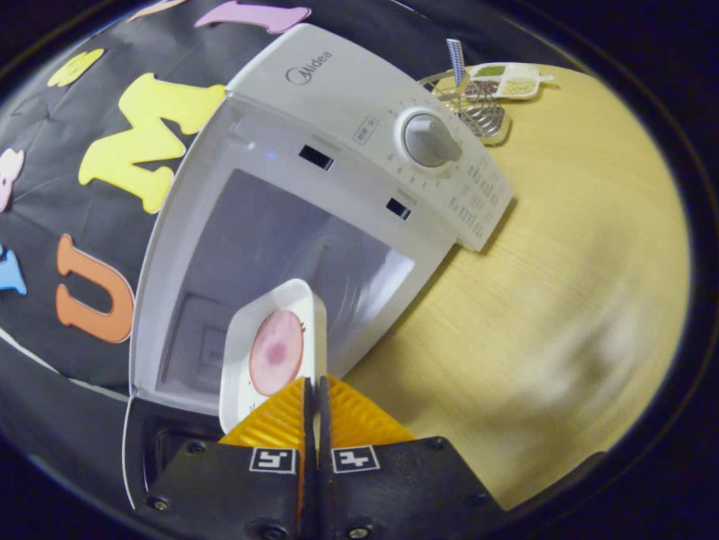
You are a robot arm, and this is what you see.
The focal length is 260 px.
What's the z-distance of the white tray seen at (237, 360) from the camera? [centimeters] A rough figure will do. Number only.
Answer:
21
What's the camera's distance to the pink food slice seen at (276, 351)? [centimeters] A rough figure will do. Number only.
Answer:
18
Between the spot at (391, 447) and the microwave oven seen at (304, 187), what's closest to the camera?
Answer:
spot at (391, 447)
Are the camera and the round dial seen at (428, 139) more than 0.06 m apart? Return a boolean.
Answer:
True
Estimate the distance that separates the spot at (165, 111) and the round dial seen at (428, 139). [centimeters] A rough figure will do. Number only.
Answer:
57
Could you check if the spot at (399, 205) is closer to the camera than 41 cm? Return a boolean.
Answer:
True
